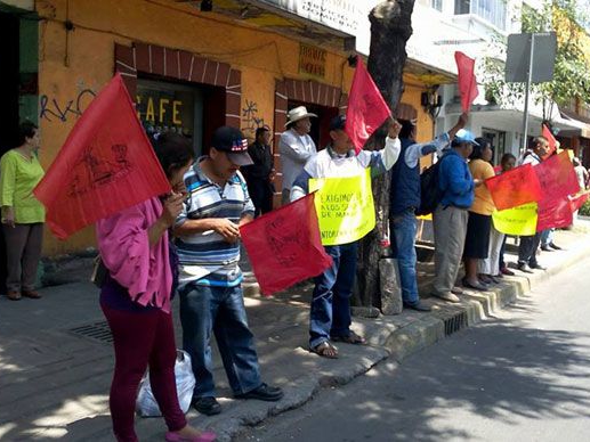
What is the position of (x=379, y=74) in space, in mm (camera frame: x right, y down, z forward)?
(817, -1418, 6475)

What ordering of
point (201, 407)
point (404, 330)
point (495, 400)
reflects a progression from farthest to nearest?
point (404, 330)
point (495, 400)
point (201, 407)

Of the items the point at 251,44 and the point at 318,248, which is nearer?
the point at 318,248

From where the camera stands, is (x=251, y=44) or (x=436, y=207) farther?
(x=251, y=44)

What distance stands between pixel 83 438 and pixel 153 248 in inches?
46.2

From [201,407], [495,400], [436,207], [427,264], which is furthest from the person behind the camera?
[427,264]

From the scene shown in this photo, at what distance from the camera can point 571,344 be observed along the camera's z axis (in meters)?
6.22

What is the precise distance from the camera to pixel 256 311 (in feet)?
21.2

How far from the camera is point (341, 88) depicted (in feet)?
40.6

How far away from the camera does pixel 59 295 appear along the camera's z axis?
6.57 meters

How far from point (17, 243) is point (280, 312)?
8.31 ft

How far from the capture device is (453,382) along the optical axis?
5112 millimetres

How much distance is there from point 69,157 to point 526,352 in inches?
179

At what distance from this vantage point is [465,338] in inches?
253

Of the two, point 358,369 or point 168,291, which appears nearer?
point 168,291

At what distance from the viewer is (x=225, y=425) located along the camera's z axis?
3.85 m

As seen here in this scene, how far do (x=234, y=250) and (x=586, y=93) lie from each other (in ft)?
46.5

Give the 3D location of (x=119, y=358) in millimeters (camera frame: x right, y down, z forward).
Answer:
(-838, 656, 3217)

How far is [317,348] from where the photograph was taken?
17.1ft

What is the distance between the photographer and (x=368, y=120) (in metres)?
5.31

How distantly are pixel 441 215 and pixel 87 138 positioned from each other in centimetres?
508

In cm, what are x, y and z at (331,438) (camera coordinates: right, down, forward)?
(22, 129, 399)

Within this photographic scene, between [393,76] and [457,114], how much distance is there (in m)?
10.9
